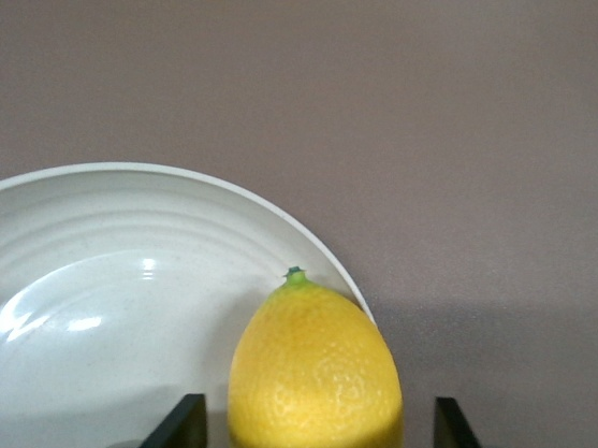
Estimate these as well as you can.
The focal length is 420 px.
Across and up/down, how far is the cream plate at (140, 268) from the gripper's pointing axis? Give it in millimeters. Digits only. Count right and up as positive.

[-72, 60]

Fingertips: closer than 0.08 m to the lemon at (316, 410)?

Yes.

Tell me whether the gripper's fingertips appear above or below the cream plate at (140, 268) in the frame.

Below.

